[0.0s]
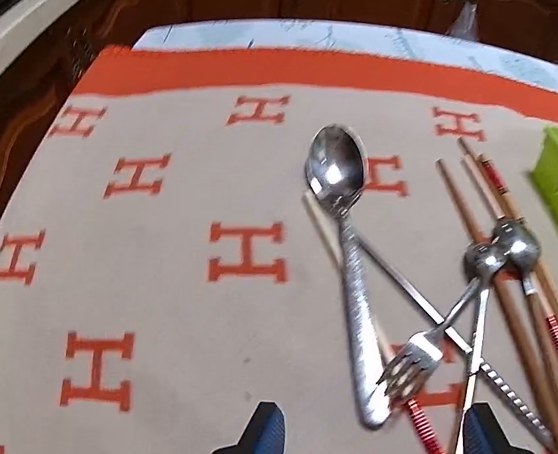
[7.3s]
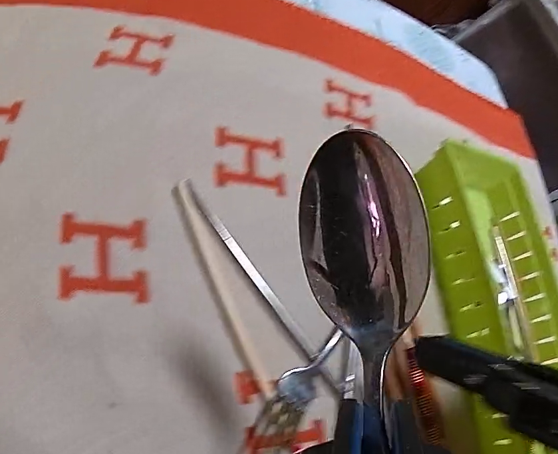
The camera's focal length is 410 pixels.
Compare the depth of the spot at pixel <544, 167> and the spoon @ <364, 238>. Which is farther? spot at pixel <544, 167>
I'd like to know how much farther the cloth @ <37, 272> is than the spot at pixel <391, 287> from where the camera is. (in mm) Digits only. 58
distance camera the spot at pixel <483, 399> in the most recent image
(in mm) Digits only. 147
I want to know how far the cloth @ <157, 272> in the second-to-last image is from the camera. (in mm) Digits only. 240
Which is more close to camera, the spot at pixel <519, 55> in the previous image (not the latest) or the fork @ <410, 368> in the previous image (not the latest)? fork @ <410, 368> in the previous image (not the latest)
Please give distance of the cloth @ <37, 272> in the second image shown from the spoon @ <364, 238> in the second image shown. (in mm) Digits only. 155
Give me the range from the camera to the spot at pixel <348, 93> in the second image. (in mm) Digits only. 333
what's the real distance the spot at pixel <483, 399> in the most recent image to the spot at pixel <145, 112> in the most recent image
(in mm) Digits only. 241
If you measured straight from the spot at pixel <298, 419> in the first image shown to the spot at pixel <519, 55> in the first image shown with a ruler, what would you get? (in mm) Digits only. 564
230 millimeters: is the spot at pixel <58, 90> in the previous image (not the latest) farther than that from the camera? yes
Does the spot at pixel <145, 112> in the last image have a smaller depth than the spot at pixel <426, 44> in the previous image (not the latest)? yes
